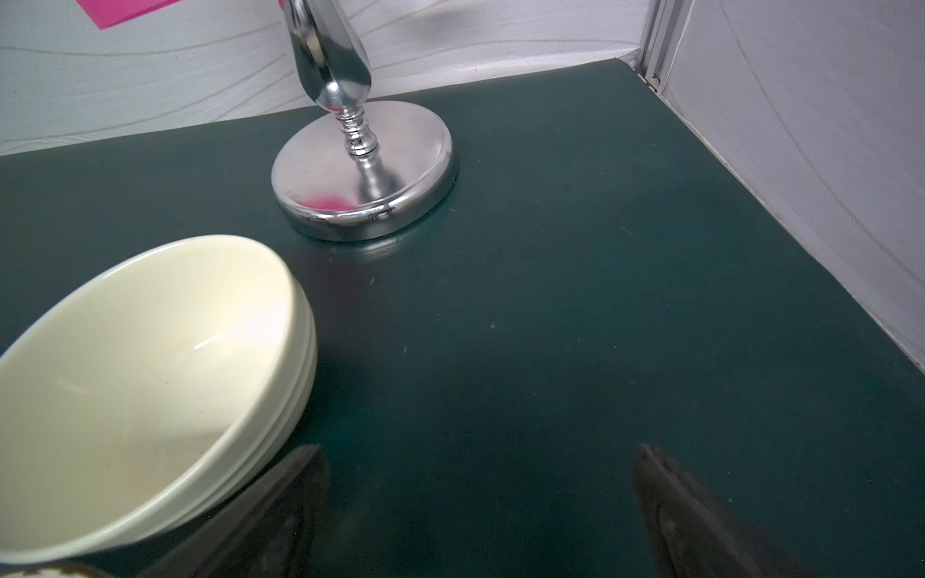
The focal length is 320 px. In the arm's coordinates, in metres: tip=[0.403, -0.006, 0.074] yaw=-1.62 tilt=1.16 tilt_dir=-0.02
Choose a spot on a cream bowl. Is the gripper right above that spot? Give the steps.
Cream bowl: pixel (150, 391)
Where the gripper would land: (477, 503)
Gap right in the image ~ -0.156 m
Gap up in the image ~ 0.040 m
Image right, in the arm's axes = (cos(yaw), sin(yaw)) = (cos(-1.62), sin(-1.62)) = (-0.049, -0.999)
Image up, in the arm's axes = (-sin(yaw), cos(yaw)) = (0.999, -0.049)
Move = gap right * image right + gap up * image up = -0.156 * (-0.049, -0.999) + 0.040 * (0.999, -0.049) = (0.048, 0.154) m
New position = tip + move = (0.403, -0.006) + (0.048, 0.154) = (0.451, 0.148) m
Distance to move = sqrt(0.048**2 + 0.154**2) = 0.161 m
Lined up (within 0.02 m)? 0.161 >= 0.02, so no
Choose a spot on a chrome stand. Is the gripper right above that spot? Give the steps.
Chrome stand: pixel (366, 170)
Where the gripper would land: (477, 503)
Gap right in the image ~ -0.084 m
Gap up in the image ~ 0.211 m
Image right, in the arm's axes = (cos(yaw), sin(yaw)) = (cos(-1.62), sin(-1.62)) = (-0.049, -0.999)
Image up, in the arm's axes = (-sin(yaw), cos(yaw)) = (0.999, -0.049)
Move = gap right * image right + gap up * image up = -0.084 * (-0.049, -0.999) + 0.211 * (0.999, -0.049) = (0.215, 0.074) m
New position = tip + move = (0.403, -0.006) + (0.215, 0.074) = (0.618, 0.068) m
Distance to move = sqrt(0.215**2 + 0.074**2) = 0.227 m
Lined up (within 0.02 m)? 0.227 >= 0.02, so no
